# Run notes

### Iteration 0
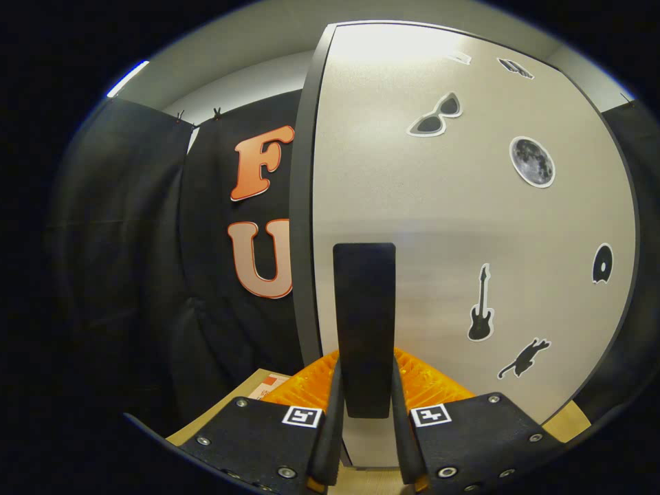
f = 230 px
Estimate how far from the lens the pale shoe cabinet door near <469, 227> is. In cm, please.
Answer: 14.7cm
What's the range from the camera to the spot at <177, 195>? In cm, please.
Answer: 61.8cm
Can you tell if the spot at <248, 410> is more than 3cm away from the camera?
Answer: yes
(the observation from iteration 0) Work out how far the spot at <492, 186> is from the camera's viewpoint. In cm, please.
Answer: 14.1cm

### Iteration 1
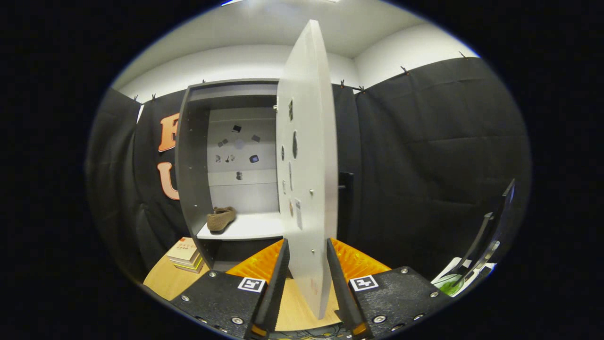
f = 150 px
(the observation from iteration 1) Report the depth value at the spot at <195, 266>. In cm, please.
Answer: 12.5cm
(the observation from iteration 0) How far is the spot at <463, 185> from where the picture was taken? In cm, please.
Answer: 14.8cm
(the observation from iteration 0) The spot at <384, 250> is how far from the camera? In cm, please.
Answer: 11.1cm
